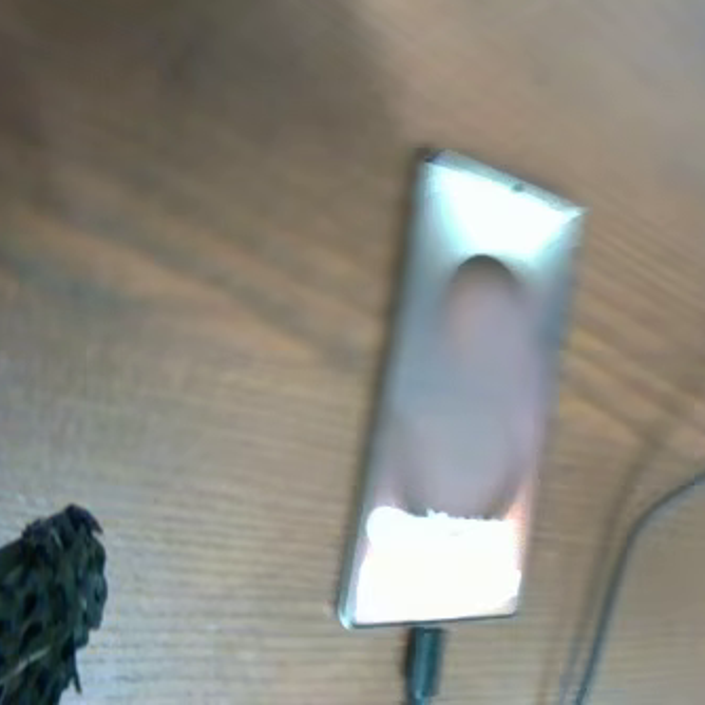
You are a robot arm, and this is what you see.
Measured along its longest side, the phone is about 16.9 cm.
